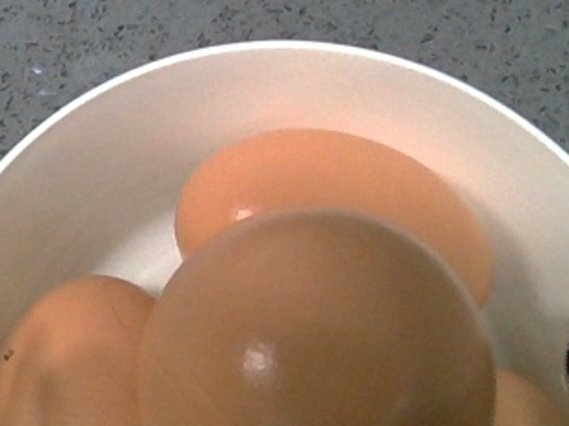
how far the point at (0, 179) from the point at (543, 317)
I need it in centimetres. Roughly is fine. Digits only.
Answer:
10
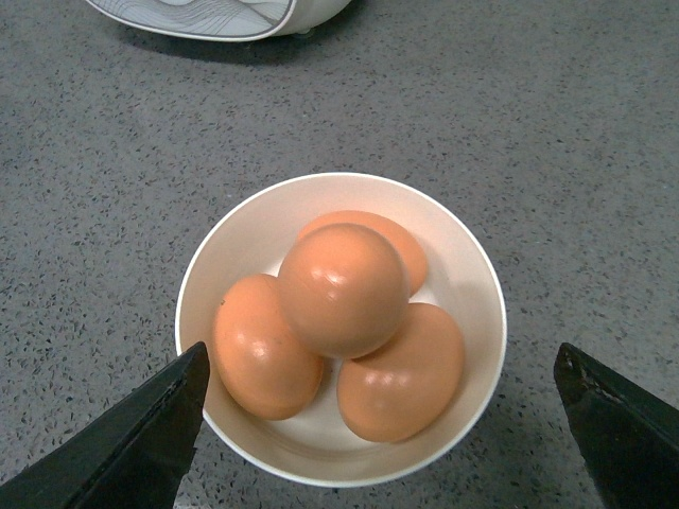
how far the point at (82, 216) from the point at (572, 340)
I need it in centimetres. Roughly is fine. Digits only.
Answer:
25
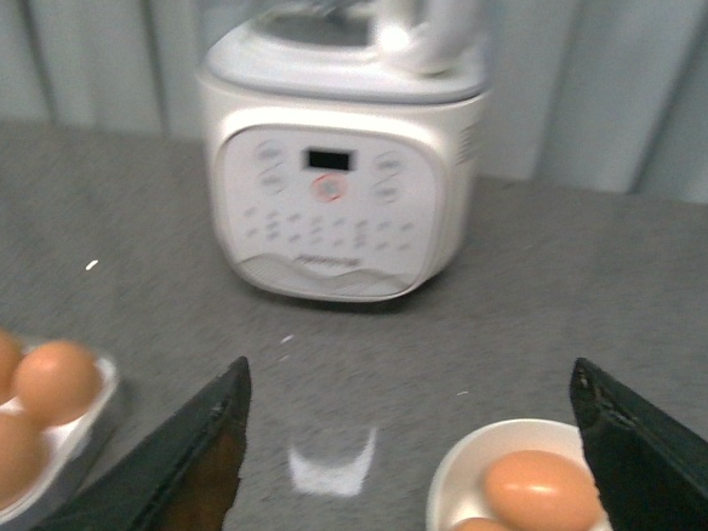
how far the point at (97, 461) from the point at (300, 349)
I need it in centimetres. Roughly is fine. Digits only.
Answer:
14
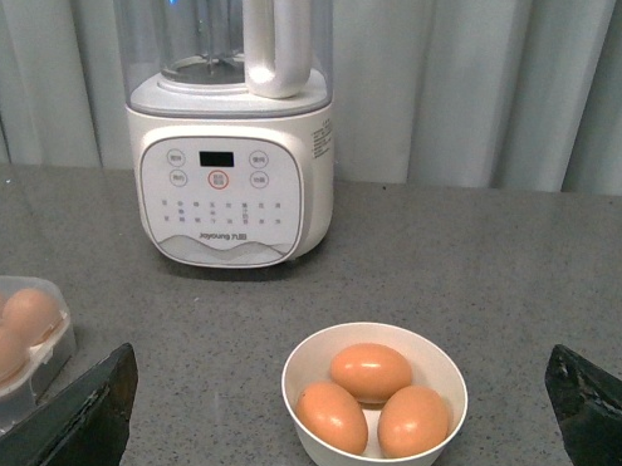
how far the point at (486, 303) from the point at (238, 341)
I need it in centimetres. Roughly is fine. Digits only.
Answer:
24
